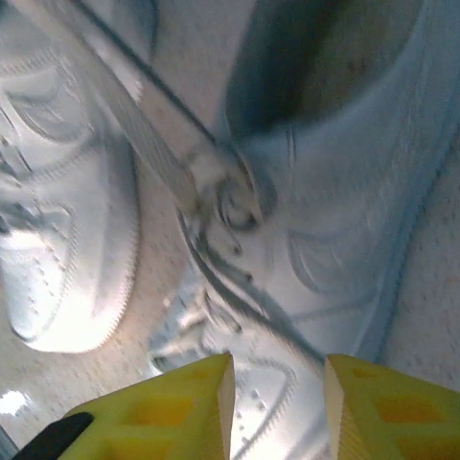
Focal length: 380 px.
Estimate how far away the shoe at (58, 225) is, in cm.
23.6
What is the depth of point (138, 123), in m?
0.106
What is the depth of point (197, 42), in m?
0.266
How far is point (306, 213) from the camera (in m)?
0.125
